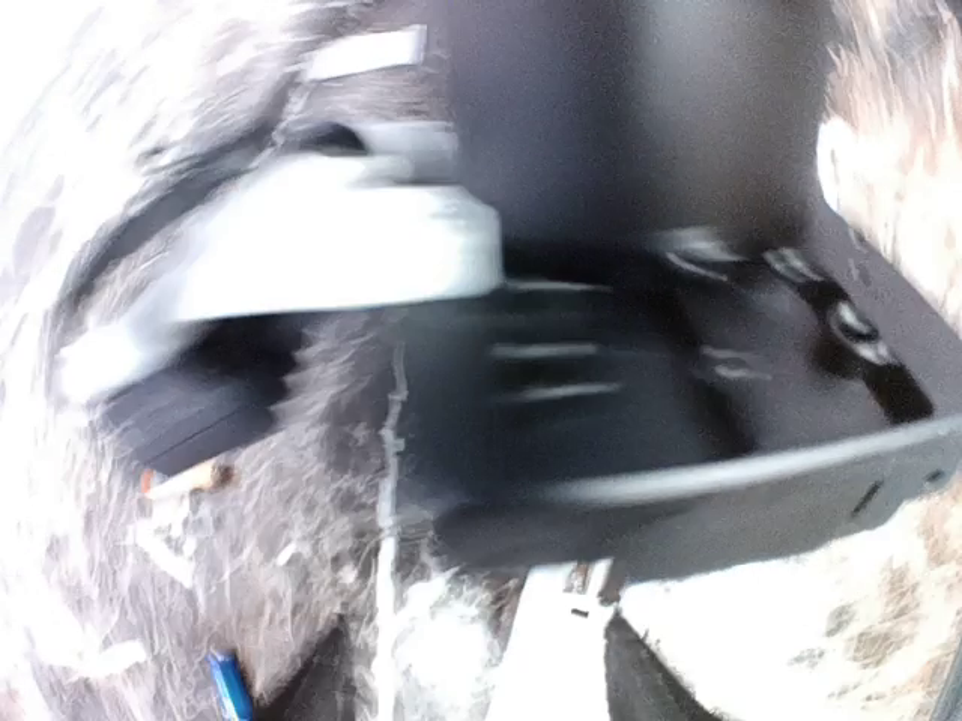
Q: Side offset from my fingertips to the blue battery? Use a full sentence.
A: In the left-right direction, the blue battery is displaced from the claw by 102 millimeters left.
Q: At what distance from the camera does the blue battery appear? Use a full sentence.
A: From where the picture was taken, the blue battery is about 171 millimeters away.
